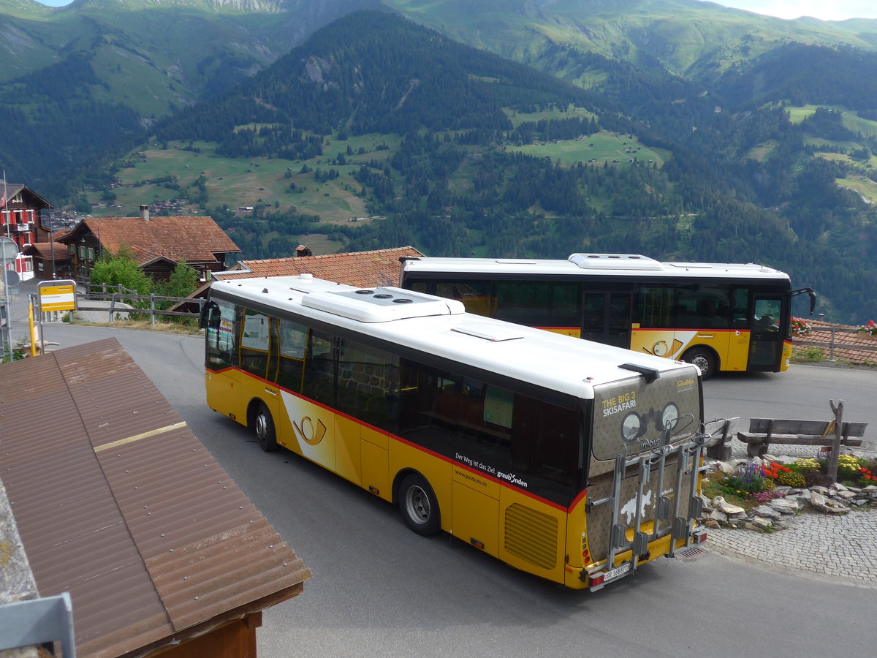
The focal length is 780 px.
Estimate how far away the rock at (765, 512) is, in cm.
1135.5
